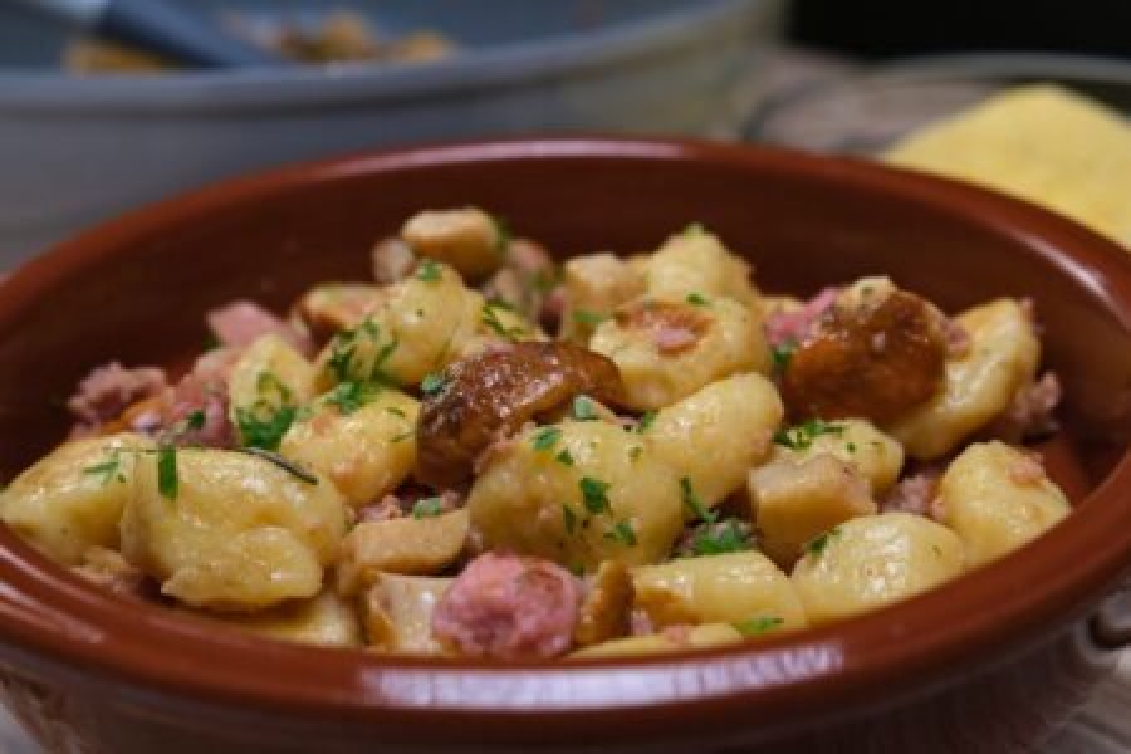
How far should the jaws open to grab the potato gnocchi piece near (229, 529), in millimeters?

Maybe 23 millimeters.

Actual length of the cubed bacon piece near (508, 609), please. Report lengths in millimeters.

around 20 millimeters

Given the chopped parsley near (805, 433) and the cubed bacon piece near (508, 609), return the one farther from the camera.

Probably the chopped parsley.

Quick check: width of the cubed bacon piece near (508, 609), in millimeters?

I'd say 14 millimeters.

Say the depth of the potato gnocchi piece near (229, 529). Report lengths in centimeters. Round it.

Close to 33 centimeters.

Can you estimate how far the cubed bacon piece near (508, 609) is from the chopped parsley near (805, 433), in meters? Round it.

It's about 0.08 meters.

